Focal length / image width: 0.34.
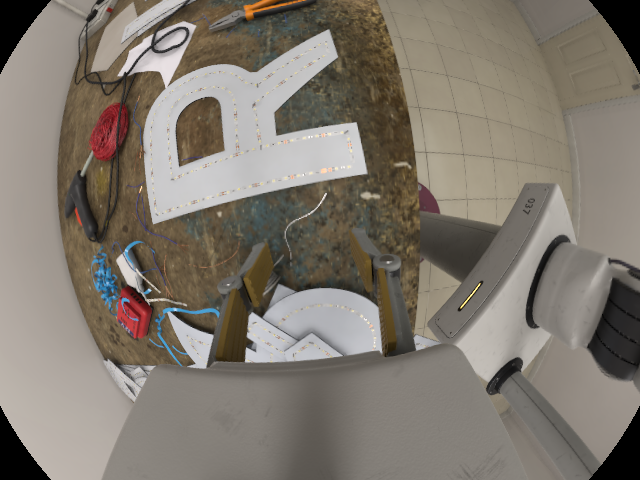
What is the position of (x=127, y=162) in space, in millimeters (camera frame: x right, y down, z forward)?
(-351, -141, 268)

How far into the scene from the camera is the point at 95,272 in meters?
0.29

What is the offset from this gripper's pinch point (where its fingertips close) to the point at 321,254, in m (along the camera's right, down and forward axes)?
(0.010, 0.006, 0.128)

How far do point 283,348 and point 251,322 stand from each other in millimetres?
65

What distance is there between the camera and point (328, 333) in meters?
0.31

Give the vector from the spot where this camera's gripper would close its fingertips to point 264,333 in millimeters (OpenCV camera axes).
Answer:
(-76, 128, 131)

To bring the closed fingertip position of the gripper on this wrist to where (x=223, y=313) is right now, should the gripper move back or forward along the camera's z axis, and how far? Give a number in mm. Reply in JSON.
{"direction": "back", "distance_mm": 72}

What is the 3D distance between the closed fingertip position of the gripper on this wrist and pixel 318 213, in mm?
128

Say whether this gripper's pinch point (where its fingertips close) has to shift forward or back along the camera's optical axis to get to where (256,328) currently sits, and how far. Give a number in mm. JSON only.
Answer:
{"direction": "forward", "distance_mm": 130}

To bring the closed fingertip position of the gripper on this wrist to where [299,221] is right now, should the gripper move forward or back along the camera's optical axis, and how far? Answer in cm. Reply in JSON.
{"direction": "forward", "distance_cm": 11.9}

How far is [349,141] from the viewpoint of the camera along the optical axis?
0.27 m

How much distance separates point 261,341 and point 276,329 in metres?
0.04

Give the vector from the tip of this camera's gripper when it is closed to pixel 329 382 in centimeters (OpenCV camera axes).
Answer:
(1.0, 1.9, -12.9)

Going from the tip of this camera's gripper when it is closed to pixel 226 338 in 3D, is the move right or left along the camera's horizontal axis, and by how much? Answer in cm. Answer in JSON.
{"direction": "left", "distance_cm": 3.3}

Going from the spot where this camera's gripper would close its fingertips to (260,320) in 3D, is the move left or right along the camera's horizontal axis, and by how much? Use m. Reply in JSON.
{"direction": "left", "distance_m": 0.080}

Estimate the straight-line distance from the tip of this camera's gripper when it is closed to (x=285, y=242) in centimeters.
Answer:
13.1

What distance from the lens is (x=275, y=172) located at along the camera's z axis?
0.28 m

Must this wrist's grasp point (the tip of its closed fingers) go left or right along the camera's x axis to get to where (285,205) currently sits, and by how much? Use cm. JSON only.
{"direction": "left", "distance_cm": 3.8}

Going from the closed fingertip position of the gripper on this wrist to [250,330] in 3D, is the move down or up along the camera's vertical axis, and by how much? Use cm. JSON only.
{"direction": "down", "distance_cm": 12.5}
